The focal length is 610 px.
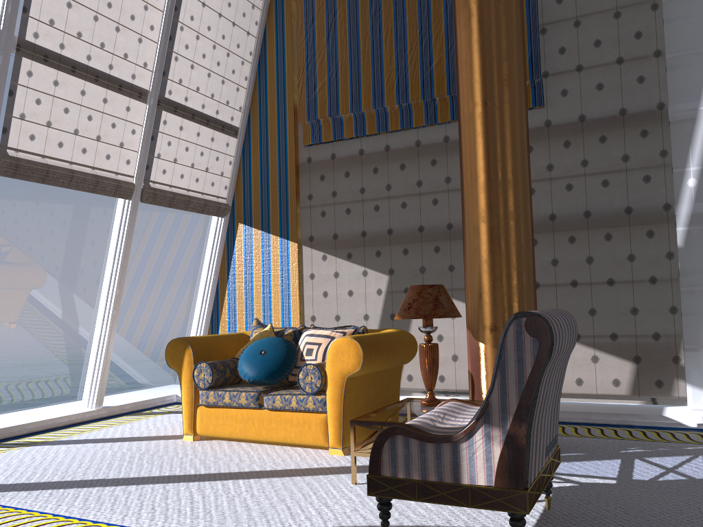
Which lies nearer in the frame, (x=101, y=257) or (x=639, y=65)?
(x=639, y=65)

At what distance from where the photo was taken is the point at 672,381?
5257mm

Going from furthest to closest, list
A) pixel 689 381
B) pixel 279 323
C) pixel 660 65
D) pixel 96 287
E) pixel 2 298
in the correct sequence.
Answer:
pixel 96 287
pixel 2 298
pixel 279 323
pixel 660 65
pixel 689 381

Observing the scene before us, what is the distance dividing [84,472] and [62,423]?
202 centimetres

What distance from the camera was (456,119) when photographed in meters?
6.15

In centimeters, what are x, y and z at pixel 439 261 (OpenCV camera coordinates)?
(77, -9, 621)

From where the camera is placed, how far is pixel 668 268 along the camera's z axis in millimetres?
5307

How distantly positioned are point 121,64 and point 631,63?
4.66m

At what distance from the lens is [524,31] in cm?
579

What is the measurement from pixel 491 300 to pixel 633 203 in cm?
218

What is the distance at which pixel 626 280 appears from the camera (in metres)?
5.45

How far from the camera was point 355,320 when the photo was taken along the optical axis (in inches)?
260

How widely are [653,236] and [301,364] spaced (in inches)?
129

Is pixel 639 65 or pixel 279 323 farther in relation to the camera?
pixel 279 323

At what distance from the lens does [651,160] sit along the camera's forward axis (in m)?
5.40

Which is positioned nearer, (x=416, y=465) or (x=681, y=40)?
(x=416, y=465)

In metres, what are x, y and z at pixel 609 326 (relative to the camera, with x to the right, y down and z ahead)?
(2.21, 0.51, 5.49)

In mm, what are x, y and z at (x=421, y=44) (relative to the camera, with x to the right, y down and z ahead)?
(586, -2315, 6243)

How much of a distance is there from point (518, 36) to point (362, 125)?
100 inches

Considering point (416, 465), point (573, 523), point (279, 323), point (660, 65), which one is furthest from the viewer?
point (279, 323)

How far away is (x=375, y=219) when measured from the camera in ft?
21.5

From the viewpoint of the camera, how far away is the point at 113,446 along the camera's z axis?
186 inches

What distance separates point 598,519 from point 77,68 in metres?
5.17
